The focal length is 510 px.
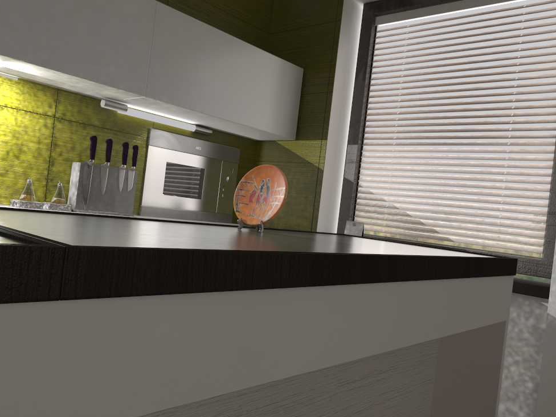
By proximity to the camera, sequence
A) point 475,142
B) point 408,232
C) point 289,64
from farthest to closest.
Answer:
point 289,64
point 408,232
point 475,142

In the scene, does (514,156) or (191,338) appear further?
(514,156)

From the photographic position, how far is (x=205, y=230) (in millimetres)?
1173

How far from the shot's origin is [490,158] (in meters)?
2.48

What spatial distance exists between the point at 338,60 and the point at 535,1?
11.6 meters

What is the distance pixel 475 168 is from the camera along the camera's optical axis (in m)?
12.0

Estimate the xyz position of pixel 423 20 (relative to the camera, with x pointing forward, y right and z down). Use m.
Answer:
(11.71, 3.36, -4.35)

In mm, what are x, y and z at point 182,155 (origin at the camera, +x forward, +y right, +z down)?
(2819, -536, -297)

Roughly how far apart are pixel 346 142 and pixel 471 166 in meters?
0.78

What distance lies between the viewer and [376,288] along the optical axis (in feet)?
3.17

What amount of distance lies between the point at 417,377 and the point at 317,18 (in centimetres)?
220

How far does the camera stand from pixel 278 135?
2926 millimetres

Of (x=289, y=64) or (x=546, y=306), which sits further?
(x=289, y=64)

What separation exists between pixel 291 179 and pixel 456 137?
38.1 inches

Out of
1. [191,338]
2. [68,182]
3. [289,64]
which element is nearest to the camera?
[191,338]

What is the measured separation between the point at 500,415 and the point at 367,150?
152 centimetres

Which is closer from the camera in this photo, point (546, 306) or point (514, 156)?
point (546, 306)

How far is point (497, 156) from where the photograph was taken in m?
2.47

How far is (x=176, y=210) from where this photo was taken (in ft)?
9.25

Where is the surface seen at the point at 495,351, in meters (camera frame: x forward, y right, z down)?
(1.59, 0.68, 0.45)

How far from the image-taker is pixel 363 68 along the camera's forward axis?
2.97 metres

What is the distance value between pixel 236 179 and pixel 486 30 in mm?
10975

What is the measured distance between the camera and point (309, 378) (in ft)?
3.86
